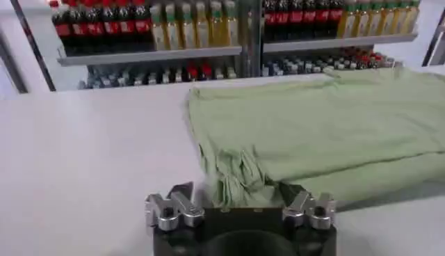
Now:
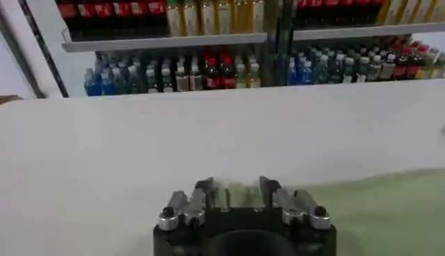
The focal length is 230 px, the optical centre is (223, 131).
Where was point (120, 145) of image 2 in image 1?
[106, 115]
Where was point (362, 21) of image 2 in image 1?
[324, 34]
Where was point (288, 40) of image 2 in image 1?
[259, 51]
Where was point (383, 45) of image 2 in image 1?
[348, 56]
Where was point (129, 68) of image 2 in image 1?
[119, 80]
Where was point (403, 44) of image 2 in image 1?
[364, 55]
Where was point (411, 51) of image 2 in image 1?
[371, 60]
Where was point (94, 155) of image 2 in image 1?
[86, 121]
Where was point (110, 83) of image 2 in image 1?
hidden
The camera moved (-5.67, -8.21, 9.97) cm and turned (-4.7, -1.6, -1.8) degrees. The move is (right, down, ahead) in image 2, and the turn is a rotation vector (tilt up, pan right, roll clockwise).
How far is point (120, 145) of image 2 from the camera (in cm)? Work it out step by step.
Match in image 1: (106, 115)
Lens distortion: small
Without the rotation = (106, 115) rotated by (4.7, 1.6, 1.8) degrees = (114, 93)
Parallax in y = 93 − 145 = -52 px
Pixels from centre = 93 − 131 = -38 px
Depth = (focal length × move down − pixels from centre × move ahead) / parallax = (230 × (-8.21) − (-38) × 9.97) / (-52) = (-1888.3 − (-378.86)) / (-52) = -1509.44 / (-52) = 29.0 cm
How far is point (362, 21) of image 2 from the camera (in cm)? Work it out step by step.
Match in image 1: (324, 34)
Lens distortion: small
Without the rotation = (324, 34) rotated by (4.7, 1.6, 1.8) degrees = (339, 13)
Parallax in x = 339 − 362 = -23 px
Pixels from centre = 339 − 223 = 116 px
Depth = (focal length × move right − pixels from centre × move ahead) / parallax = (230 × (-5.67) − 116 × 9.97) / (-23) = (-1304.1 − 1156.52) / (-23) = -2460.62 / (-23) = 107.0 cm
